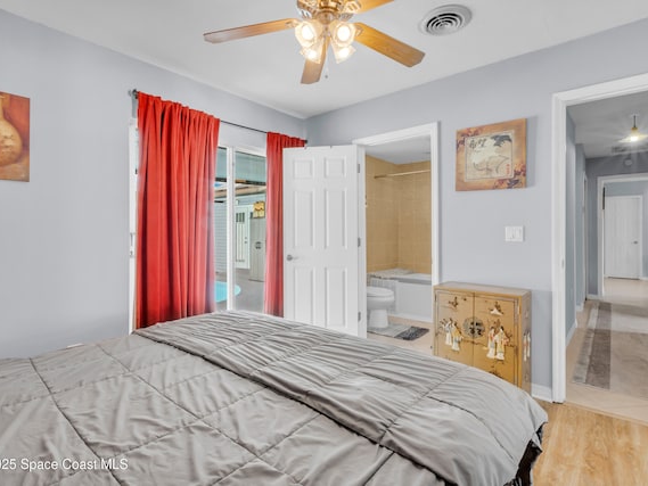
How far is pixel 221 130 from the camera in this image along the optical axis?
329 centimetres

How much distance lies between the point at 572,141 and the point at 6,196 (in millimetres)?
5162

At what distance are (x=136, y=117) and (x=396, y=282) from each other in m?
3.58

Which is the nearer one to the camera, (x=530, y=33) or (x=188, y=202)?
(x=530, y=33)

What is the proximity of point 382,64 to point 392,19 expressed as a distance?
1.96 feet

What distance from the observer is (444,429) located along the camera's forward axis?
2.89ft

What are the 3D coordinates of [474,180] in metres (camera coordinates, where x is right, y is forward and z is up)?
(1.22, 2.81, 0.51)

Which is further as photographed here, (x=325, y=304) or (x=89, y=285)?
(x=325, y=304)

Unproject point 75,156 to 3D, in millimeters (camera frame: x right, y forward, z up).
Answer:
(-1632, 2402, 571)

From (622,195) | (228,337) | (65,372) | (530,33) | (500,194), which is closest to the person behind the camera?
(65,372)

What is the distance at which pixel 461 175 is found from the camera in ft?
9.45

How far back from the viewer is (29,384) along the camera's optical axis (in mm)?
1243

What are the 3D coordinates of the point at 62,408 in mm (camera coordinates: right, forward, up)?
(-774, 1082, -490)

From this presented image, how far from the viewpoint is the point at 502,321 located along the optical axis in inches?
94.5

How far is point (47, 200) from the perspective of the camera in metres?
2.29

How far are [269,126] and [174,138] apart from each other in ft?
3.81

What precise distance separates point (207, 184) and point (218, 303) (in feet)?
4.07

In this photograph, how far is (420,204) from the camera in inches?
220

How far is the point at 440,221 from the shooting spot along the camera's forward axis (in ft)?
9.99

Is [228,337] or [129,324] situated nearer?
[228,337]

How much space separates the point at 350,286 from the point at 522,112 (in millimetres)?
2119

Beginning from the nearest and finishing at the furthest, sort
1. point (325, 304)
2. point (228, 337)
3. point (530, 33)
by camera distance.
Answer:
point (228, 337), point (530, 33), point (325, 304)

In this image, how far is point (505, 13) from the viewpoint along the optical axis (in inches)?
82.0
